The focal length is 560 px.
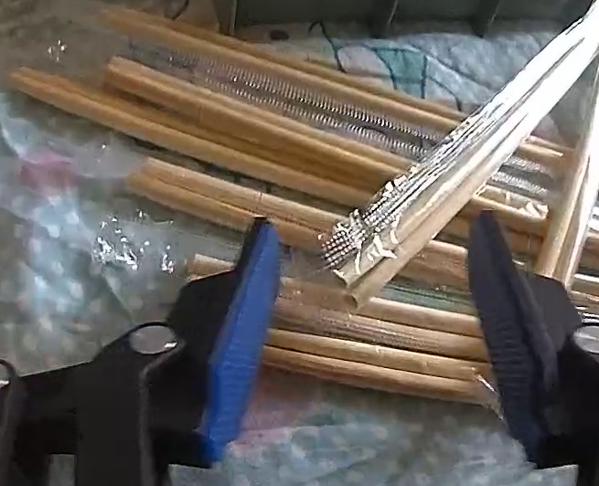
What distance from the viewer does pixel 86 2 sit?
6.35 inches

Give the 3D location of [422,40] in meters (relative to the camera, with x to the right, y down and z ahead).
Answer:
(0.045, -0.073, 0.193)

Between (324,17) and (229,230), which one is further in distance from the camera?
(324,17)

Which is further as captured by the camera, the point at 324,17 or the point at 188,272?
the point at 324,17

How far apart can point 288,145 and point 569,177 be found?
0.088m

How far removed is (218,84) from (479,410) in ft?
0.369

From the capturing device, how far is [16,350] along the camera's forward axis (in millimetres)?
112

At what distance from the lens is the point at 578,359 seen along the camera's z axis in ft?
0.234

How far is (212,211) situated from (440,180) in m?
0.058

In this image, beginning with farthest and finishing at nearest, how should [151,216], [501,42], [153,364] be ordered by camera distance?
1. [501,42]
2. [151,216]
3. [153,364]

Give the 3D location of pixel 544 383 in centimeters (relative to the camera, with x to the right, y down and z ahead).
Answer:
(3.2, 2.1, 7.1)

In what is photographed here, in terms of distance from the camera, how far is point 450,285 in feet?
0.477

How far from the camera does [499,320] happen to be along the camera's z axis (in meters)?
0.091

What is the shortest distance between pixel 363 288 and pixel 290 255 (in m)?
0.024

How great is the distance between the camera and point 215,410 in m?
0.074

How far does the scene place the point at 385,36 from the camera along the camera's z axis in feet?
0.618

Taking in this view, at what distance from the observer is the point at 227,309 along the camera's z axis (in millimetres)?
89

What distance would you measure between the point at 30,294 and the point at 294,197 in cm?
7.2

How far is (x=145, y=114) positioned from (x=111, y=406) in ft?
0.312

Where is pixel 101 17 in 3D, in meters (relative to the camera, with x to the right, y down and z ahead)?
(-0.063, -0.066, 0.158)

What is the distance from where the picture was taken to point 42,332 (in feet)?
0.379

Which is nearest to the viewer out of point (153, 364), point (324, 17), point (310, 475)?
point (153, 364)
